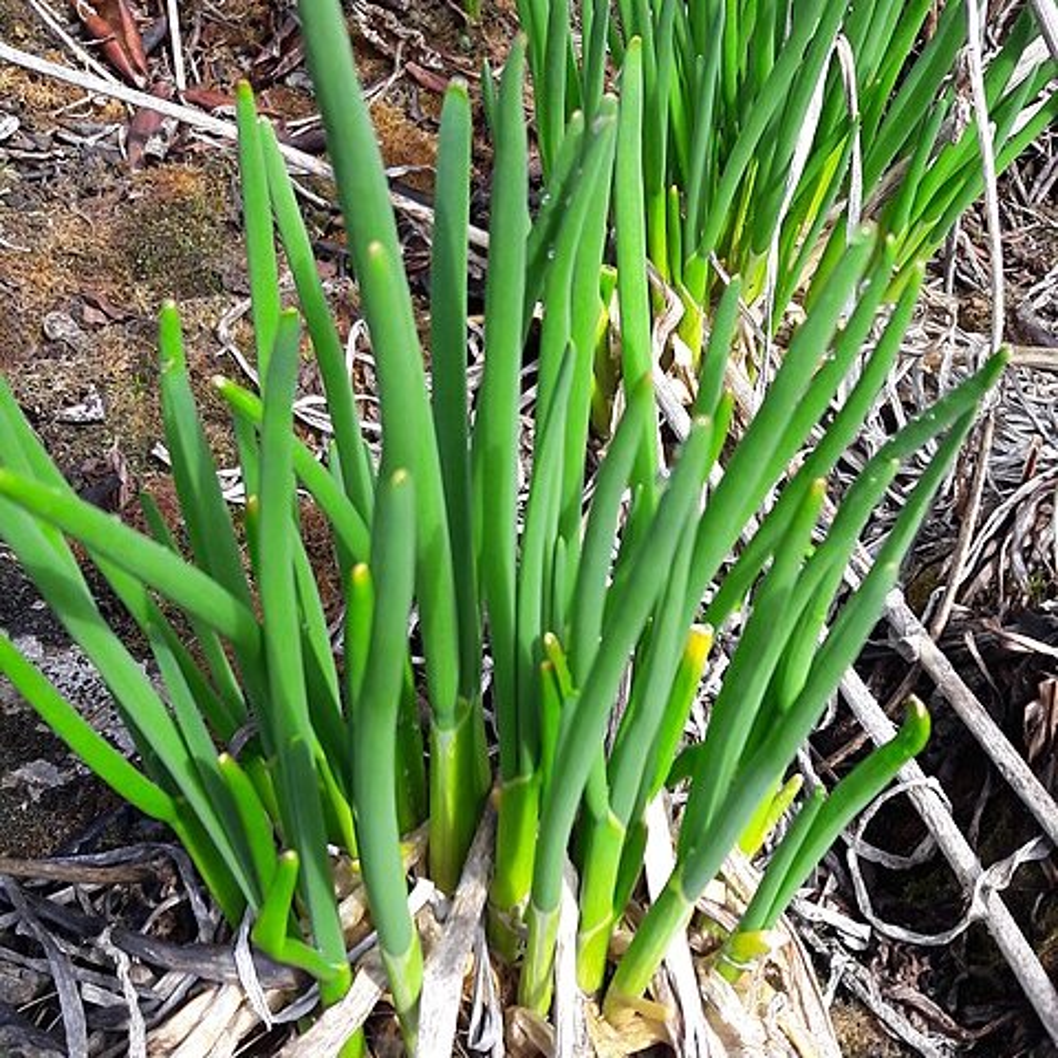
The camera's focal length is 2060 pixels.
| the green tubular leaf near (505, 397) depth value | 51.0 cm |
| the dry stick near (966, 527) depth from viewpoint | 67.6 cm |
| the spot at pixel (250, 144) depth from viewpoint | 51.6 cm |
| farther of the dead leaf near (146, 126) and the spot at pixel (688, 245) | the dead leaf near (146, 126) |
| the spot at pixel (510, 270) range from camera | 49.5 cm |
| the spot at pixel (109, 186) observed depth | 86.5 cm |
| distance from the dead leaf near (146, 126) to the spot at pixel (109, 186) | 3.6 cm |
